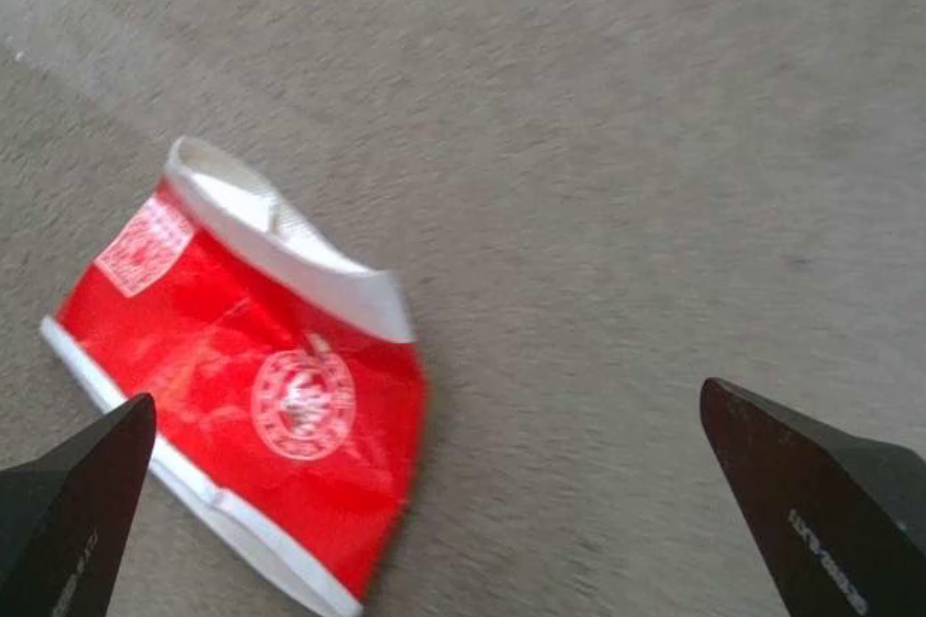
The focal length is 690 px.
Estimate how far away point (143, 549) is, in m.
0.27
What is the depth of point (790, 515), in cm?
10.5
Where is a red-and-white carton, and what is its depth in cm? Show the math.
Location: (250, 387)
Opposite edges: (100, 253), (411, 489)
Size in pixels = sqrt((411 - 100)^2 + (489 - 253)^2) = 390 px
Actual size ≈ 15.7 cm
Depth = focal length * actual size / size in pixels = 690 * 15.7 / 390 = 27.8 cm
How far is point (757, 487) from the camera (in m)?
0.11
